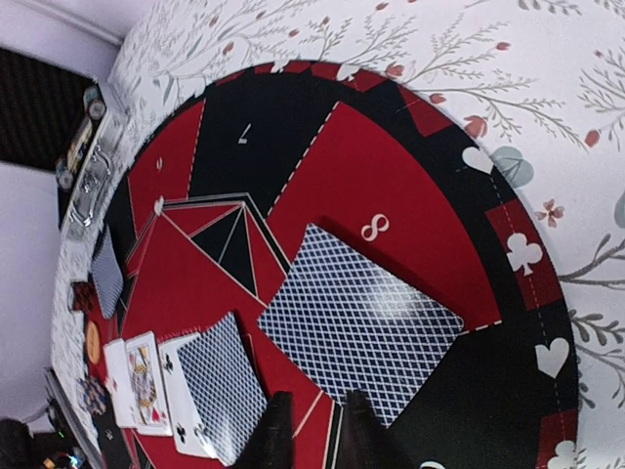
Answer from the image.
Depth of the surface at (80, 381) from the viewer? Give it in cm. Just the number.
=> 28.5
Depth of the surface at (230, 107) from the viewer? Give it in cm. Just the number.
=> 22.9
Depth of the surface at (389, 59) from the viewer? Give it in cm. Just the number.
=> 16.0
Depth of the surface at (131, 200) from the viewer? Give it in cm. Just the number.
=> 30.6
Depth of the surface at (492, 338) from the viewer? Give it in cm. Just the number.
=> 10.9
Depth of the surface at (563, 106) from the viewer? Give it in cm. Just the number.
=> 10.6
